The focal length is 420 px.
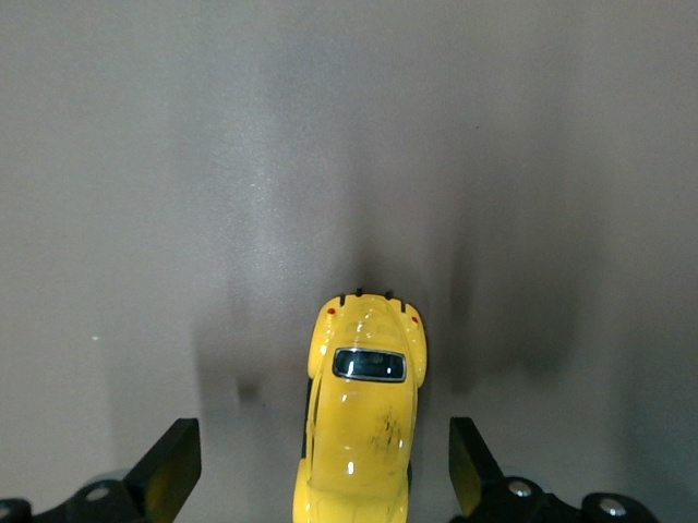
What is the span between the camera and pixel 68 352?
6.82 inches

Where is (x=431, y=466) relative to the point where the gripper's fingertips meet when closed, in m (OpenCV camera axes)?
(0.044, 0.023, 0.015)

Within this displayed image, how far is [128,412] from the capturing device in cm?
17.7

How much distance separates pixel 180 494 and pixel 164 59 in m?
0.15

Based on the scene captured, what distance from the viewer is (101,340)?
0.566ft

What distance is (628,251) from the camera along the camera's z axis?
0.17 meters

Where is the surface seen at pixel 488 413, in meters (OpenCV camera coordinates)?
(0.057, 0.062, 0.176)

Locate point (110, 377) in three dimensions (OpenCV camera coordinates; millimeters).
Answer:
(-101, 46, 175)

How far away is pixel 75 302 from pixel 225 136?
9.1 centimetres

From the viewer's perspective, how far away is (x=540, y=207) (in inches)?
6.51

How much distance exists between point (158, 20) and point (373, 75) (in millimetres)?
83

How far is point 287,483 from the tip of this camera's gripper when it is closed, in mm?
39

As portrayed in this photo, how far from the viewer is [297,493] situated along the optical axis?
0.16m

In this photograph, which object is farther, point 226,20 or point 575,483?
point 575,483

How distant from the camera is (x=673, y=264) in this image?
0.17m

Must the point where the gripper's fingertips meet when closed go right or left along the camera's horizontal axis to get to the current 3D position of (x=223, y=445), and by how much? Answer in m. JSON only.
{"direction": "left", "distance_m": 0.045}

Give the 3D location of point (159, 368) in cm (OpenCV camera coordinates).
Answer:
(-8.0, 4.3, 17.4)

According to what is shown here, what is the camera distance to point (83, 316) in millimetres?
171

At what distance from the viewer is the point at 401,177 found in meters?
0.16

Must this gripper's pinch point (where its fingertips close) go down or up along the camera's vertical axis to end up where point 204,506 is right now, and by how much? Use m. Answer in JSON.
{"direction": "down", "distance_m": 0.042}

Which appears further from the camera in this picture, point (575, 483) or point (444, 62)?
point (575, 483)

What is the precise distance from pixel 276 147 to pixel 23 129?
0.322ft

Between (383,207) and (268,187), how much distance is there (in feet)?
0.15

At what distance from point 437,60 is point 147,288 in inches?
5.68
